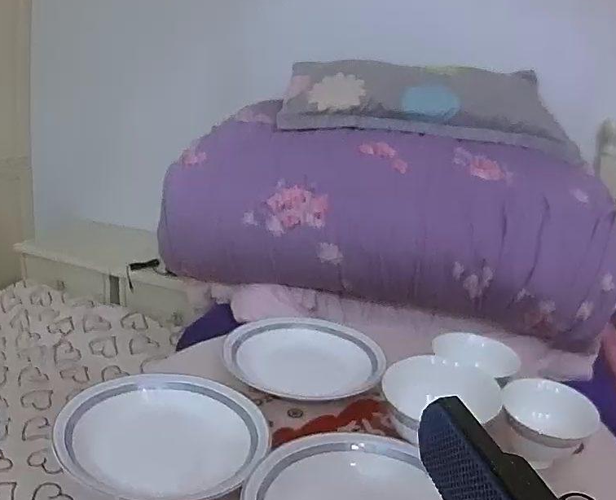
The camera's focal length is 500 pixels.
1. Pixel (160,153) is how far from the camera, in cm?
It's 181.8 cm away.
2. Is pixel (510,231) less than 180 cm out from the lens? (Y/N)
Y
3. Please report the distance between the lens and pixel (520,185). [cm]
Its depth is about 87.8 cm.
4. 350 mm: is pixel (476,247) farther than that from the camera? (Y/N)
Y
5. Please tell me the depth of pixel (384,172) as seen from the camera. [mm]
That's 921 mm.
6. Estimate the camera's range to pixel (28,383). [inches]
Estimated at 38.3 in.
